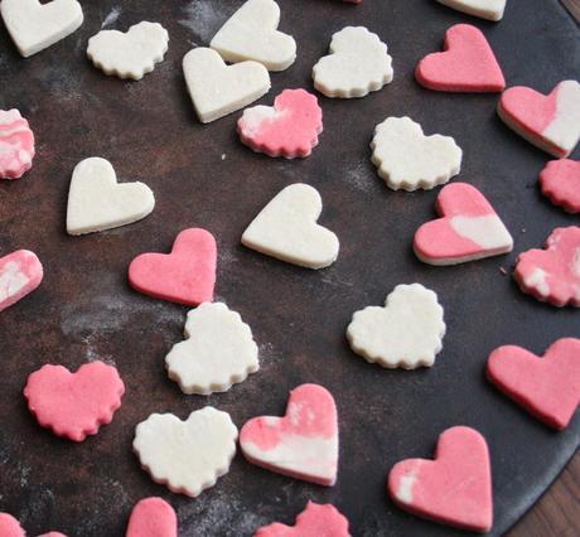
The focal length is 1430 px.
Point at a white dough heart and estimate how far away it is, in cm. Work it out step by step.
Location: (187, 449)
Opposite edges: (136, 453), (235, 444)
Span in pixels = sqrt((235 - 136)^2 + (453 - 444)^2) = 99 px
True span ≈ 4.2 cm
Distance = focal length * true span / span in pixels = 1430 * 4.2 / 99 = 60.7 cm
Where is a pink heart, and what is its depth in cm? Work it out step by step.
Location: (448, 482)
Opposite edges: (390, 494), (491, 473)
Span in pixels = sqrt((491 - 390)^2 + (494 - 473)^2) = 103 px
True span ≈ 4.3 cm
Distance = focal length * true span / span in pixels = 1430 * 4.3 / 103 = 59.7 cm
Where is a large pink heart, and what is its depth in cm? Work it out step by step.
Location: (179, 270)
Opposite edges: (133, 286), (216, 256)
Span in pixels = sqrt((216 - 133)^2 + (286 - 256)^2) = 88 px
True span ≈ 4.1 cm
Distance = focal length * true span / span in pixels = 1430 * 4.1 / 88 = 66.6 cm
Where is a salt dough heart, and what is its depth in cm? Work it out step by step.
Location: (296, 438)
Opposite edges: (247, 459), (337, 420)
Span in pixels = sqrt((337 - 247)^2 + (459 - 420)^2) = 98 px
True span ≈ 4.2 cm
Distance = focal length * true span / span in pixels = 1430 * 4.2 / 98 = 61.3 cm
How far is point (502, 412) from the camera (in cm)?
62.3
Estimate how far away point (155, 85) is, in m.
0.727
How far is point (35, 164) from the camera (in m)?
0.702
